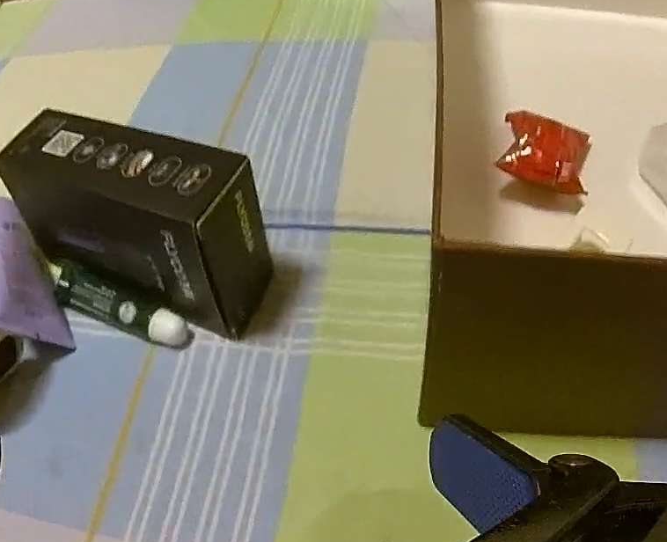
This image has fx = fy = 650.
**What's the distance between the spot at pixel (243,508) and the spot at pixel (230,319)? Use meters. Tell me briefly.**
Approximately 0.086 metres.

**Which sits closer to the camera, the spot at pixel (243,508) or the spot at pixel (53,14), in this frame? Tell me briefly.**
the spot at pixel (243,508)

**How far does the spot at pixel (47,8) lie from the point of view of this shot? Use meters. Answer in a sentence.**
Its depth is about 0.517 metres.

